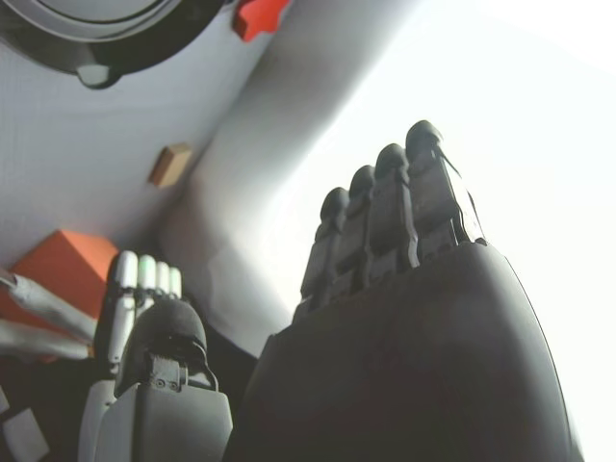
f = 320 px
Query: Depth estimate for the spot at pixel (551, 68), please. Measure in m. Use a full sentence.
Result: The distance from the camera to the spot at pixel (551, 68) is 0.283 m.
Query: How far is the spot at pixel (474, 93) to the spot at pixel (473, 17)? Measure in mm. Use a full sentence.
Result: Measured in 3D, the distance from the spot at pixel (474, 93) to the spot at pixel (473, 17) is 65 mm.
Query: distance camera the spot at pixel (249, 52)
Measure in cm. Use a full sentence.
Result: The camera is separated from the spot at pixel (249, 52) by 32.0 cm.
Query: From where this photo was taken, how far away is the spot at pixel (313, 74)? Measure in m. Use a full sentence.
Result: Along the camera's viewing axis, the spot at pixel (313, 74) is 0.345 m out.
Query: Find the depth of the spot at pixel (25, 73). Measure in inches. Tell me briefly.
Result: The spot at pixel (25, 73) sits 7.2 in from the camera.
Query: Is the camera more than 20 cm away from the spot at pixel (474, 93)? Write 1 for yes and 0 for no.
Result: 1
